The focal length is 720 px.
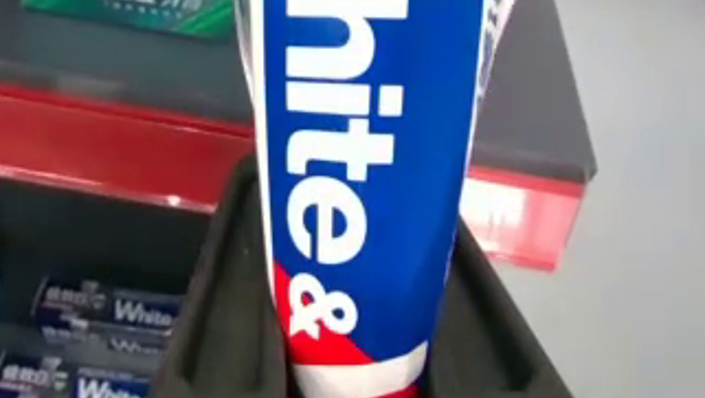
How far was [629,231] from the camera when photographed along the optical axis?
1.71 m

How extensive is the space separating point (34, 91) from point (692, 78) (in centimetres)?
214.0

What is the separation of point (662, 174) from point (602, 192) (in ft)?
0.64

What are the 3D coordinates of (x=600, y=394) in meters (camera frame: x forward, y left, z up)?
(1.438, -0.474, -0.378)

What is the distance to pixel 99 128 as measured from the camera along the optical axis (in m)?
0.30

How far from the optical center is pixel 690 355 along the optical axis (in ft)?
5.05

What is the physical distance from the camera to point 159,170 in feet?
1.01

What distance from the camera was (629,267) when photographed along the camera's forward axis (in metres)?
1.65

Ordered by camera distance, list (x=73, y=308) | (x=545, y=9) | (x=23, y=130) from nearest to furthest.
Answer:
1. (x=23, y=130)
2. (x=545, y=9)
3. (x=73, y=308)

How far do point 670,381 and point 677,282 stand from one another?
0.833ft

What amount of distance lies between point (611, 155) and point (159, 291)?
1382mm

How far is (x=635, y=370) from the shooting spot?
1.49 meters

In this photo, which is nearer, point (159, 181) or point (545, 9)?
point (159, 181)

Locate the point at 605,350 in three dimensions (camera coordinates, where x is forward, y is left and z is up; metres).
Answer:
(1.502, -0.504, -0.306)

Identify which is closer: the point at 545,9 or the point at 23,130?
the point at 23,130

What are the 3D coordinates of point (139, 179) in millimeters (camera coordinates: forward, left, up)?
(308, 94, 9)

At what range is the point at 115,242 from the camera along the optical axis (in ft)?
2.68

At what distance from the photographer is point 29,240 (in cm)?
79.8

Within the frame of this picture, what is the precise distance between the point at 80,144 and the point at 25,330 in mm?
515

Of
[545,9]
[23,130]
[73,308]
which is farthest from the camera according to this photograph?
[73,308]

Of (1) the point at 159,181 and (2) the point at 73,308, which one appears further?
(2) the point at 73,308

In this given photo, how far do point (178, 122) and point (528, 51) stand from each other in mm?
184

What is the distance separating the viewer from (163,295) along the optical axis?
73.5 centimetres
